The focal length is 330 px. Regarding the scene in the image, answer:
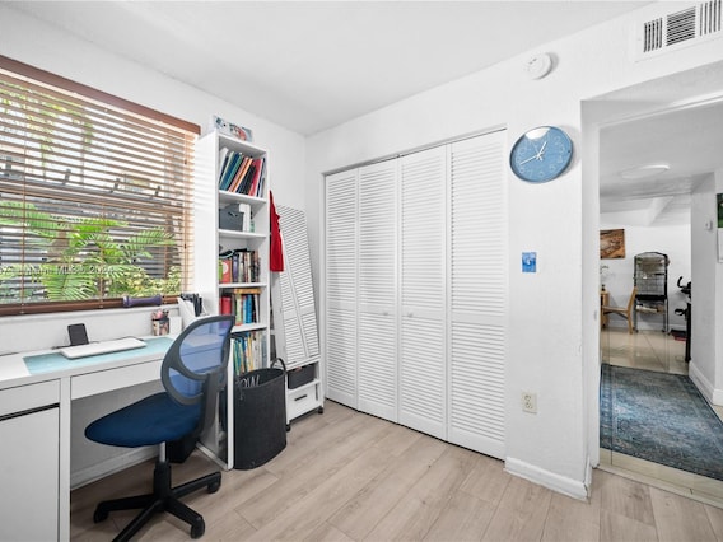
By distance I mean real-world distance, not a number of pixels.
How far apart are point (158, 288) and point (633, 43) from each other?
3.12 metres

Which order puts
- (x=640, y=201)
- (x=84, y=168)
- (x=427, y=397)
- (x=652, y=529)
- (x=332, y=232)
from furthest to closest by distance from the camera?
(x=640, y=201)
(x=332, y=232)
(x=427, y=397)
(x=84, y=168)
(x=652, y=529)

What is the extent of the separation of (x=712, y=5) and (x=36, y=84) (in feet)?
11.3

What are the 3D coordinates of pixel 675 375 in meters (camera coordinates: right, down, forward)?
(3.51, 1.18, 3.77)

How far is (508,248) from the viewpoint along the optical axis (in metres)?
2.14

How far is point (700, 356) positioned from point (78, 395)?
17.1 ft

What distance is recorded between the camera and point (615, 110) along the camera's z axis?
1.98 meters

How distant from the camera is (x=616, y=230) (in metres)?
7.41

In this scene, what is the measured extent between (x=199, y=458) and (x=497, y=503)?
6.19ft

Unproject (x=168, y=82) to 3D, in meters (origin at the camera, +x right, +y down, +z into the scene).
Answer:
(-1.36, -1.33, 2.33)

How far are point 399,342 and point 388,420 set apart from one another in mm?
667

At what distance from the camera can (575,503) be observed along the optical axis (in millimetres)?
1829

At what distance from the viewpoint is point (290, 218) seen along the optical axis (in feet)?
9.81

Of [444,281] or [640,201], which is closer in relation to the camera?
[444,281]

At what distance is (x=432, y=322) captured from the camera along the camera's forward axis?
8.33ft

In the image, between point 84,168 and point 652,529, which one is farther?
point 84,168

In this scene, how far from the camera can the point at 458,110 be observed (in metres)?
2.35

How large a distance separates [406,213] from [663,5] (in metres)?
1.74

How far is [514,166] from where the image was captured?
208cm

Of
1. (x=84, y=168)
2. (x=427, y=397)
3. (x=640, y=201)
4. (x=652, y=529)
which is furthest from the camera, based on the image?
(x=640, y=201)

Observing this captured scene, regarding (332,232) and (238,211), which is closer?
(238,211)

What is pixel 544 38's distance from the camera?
6.44 feet

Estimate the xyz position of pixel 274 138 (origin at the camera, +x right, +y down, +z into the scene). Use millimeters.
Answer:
(-809, -1232, 3079)
